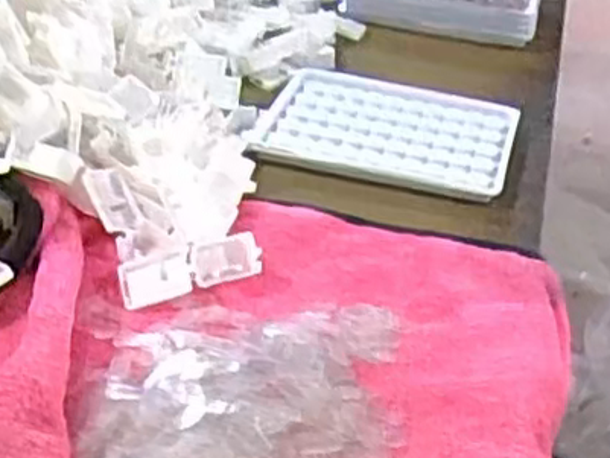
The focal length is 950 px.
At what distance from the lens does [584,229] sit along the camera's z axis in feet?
5.383

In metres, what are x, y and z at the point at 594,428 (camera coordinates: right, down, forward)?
(0.336, 0.232, 1.073)

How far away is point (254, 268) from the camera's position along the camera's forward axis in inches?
15.55

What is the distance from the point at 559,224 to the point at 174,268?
1318mm

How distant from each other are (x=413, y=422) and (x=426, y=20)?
0.344m

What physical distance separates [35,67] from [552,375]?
25.1cm

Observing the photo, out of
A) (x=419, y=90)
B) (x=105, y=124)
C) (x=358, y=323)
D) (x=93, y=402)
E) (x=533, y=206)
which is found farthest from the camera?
(x=419, y=90)

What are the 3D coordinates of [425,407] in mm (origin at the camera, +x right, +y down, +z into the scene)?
(45, 66, 349)

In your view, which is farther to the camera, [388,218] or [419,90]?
[419,90]

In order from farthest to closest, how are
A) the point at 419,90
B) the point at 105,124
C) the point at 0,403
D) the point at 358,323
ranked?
the point at 419,90 → the point at 105,124 → the point at 358,323 → the point at 0,403

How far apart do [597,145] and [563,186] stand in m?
0.311

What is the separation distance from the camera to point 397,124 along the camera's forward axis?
0.513 metres

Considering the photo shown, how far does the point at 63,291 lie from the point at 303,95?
0.214 m

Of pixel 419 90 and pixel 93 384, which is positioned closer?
pixel 93 384

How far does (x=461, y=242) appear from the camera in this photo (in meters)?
0.432

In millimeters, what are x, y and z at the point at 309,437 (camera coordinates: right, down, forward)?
(2, 72, 329)

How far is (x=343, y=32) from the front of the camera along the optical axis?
1.971 feet

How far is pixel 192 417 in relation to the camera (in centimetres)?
33.0

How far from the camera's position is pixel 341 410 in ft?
1.111

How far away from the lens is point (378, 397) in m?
0.350

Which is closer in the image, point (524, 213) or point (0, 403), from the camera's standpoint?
point (0, 403)

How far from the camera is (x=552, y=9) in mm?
669

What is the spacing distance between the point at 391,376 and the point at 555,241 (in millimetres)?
1301
